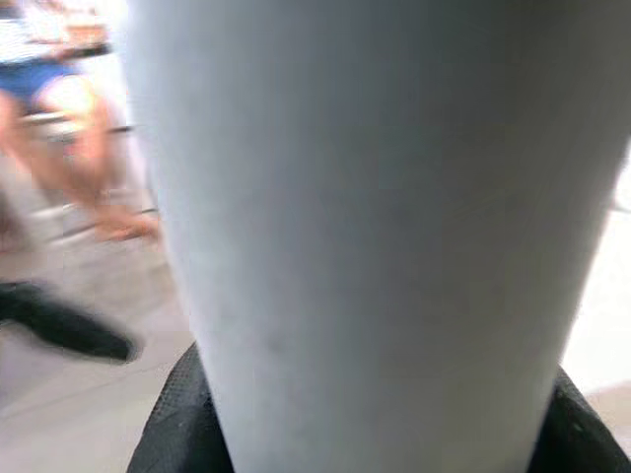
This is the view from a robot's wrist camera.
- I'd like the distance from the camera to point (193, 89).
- 4.1 centimetres.
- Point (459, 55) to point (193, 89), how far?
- 2.6 centimetres.
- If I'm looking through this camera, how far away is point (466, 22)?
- 3.4 centimetres.
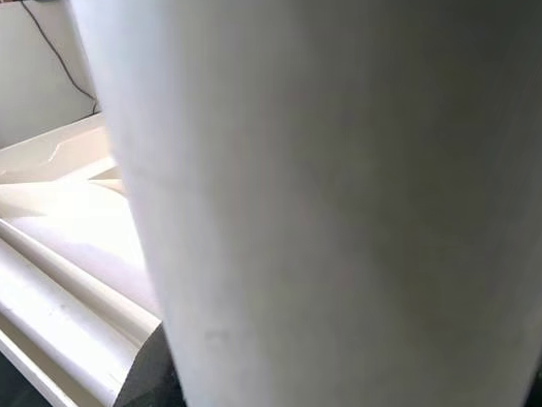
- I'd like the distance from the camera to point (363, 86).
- 3.9 centimetres.
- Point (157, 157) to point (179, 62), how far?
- 1.1 centimetres.
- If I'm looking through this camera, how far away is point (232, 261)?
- 4.8 centimetres.
